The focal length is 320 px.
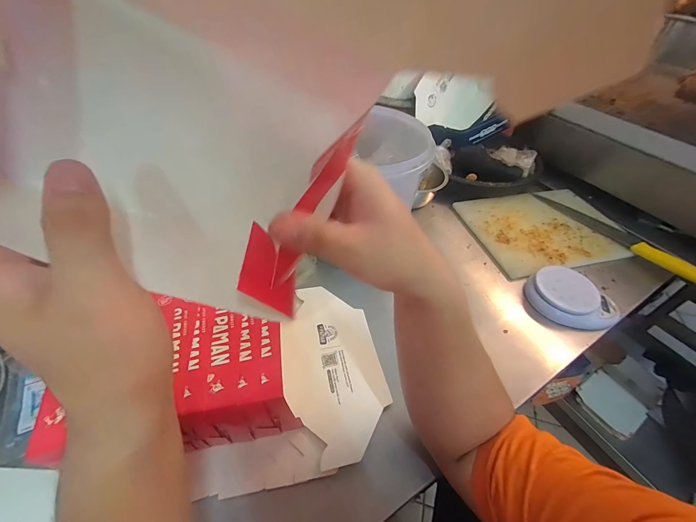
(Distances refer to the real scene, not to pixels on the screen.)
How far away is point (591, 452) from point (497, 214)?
94.4 centimetres

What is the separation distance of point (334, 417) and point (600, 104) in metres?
1.271

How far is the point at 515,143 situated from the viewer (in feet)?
3.108

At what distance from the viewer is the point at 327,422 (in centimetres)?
41.6

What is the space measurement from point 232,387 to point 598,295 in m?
0.617

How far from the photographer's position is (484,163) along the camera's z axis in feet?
2.614

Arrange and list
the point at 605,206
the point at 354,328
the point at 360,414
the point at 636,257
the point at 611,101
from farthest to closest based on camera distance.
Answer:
1. the point at 611,101
2. the point at 605,206
3. the point at 636,257
4. the point at 354,328
5. the point at 360,414

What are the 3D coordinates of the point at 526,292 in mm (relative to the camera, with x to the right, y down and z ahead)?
(327, 58, 578)

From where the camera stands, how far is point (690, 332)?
131.4 centimetres

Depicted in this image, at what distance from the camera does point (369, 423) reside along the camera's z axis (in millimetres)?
417

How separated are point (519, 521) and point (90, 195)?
1.258 feet

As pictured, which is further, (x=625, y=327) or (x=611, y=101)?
(x=625, y=327)

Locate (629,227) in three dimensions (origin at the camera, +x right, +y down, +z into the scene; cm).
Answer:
(66.3, -7.9, 74.5)

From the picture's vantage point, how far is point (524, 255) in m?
0.651

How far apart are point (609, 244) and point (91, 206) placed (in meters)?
0.857

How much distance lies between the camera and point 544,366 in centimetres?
105.3

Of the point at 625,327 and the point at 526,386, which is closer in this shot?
the point at 526,386

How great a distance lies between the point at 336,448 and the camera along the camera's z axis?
392mm

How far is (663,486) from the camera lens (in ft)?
2.923

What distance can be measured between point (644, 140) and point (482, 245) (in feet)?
1.393

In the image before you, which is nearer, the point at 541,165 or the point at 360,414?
the point at 360,414

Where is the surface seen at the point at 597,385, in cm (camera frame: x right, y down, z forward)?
(83.6, 41.9, 106.1)

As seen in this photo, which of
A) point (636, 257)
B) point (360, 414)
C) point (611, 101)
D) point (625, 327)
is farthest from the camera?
point (625, 327)
